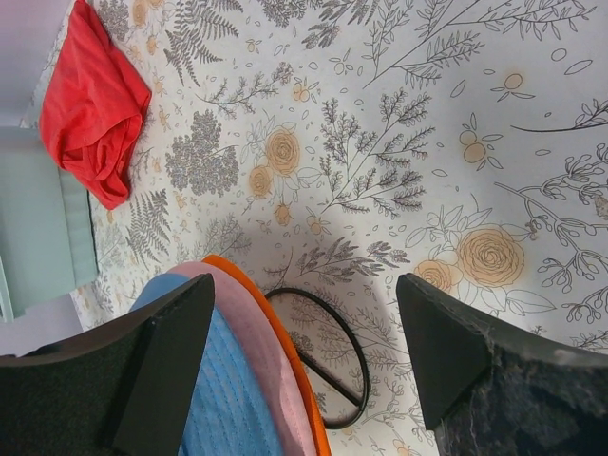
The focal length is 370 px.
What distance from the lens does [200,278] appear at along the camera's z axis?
13.9cm

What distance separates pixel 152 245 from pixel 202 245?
0.122 metres

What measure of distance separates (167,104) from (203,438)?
34.6 centimetres

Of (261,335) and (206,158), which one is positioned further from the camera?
(206,158)

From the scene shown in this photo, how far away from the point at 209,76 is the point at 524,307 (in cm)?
32.8

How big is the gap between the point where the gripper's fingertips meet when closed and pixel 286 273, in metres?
0.204

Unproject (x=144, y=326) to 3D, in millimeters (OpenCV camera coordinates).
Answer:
(-40, 23, 92)

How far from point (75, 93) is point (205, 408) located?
1.476ft

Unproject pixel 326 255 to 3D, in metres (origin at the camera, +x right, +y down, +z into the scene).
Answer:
(0.016, 0.019, 0.316)

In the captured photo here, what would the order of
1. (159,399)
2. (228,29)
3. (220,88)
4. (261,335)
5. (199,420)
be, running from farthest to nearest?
(220,88), (228,29), (261,335), (199,420), (159,399)

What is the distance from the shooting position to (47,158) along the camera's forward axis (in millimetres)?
526

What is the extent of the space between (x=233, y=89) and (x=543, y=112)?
252 millimetres

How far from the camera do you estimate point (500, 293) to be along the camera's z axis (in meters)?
0.232

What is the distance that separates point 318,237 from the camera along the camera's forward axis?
0.316 meters

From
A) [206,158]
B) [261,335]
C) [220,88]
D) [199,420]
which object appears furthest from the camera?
[206,158]

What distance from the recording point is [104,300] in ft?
2.236

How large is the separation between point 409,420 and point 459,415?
239 millimetres

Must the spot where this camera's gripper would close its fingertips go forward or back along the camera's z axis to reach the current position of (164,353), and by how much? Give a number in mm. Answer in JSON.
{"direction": "back", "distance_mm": 50}

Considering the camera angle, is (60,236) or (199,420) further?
(60,236)

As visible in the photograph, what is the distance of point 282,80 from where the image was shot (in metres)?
0.302

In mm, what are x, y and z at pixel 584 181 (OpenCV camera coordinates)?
(145, -26, 192)

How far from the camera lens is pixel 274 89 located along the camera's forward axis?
1.019 ft

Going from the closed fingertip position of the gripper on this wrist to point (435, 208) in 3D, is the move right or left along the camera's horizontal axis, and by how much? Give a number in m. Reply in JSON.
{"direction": "right", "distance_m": 0.086}

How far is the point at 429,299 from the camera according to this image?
112mm

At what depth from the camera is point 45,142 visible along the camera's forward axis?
50.9 cm

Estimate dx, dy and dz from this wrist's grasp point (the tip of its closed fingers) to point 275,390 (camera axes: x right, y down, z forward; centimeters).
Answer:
(-1.8, 7.3, 6.5)

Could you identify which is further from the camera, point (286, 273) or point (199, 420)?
point (286, 273)
